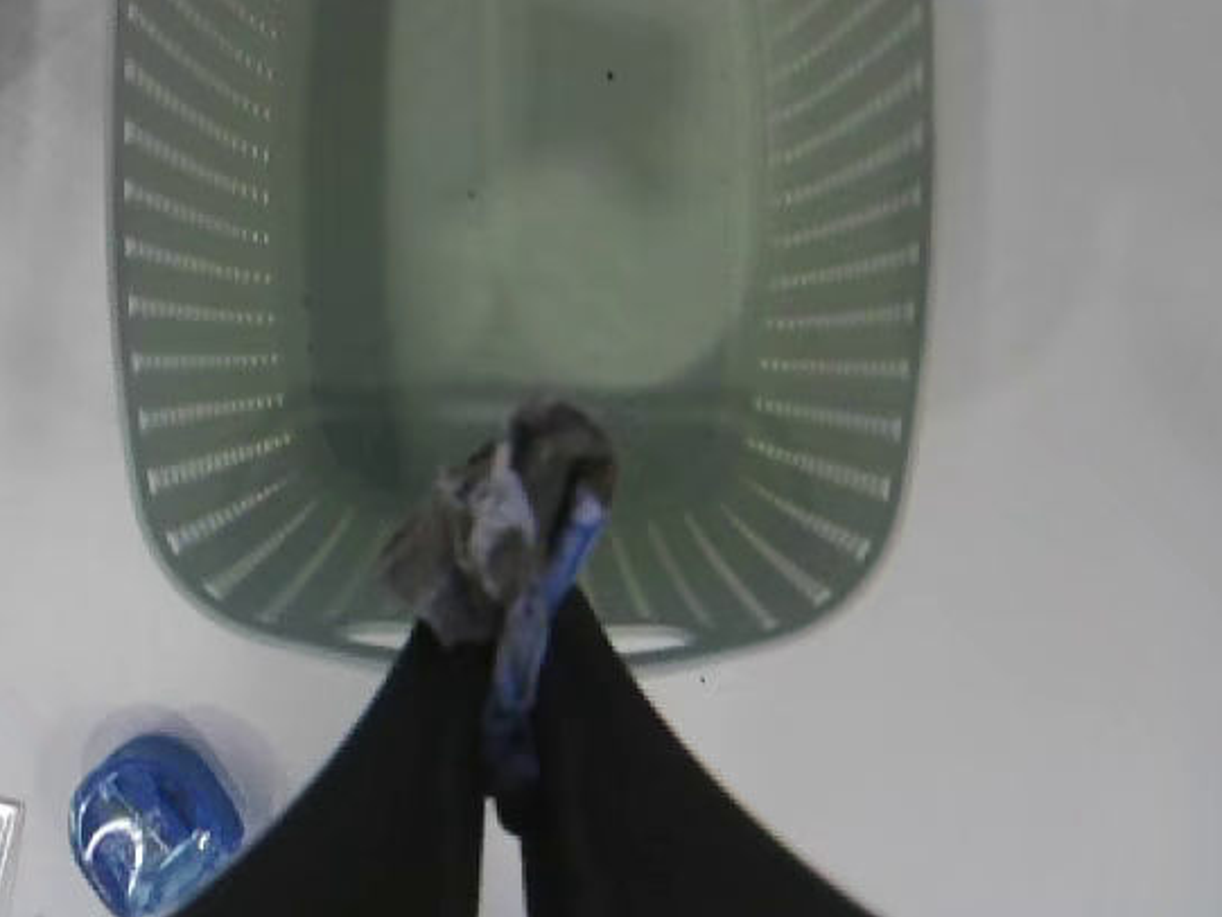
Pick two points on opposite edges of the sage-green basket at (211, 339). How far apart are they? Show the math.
Actual size ≈ 15.8 cm
Edges: (114, 276), (927, 276)
Apparent size = 927 - 114 = 813 px
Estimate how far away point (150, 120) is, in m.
0.232
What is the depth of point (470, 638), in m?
0.102
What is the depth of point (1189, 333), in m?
0.298
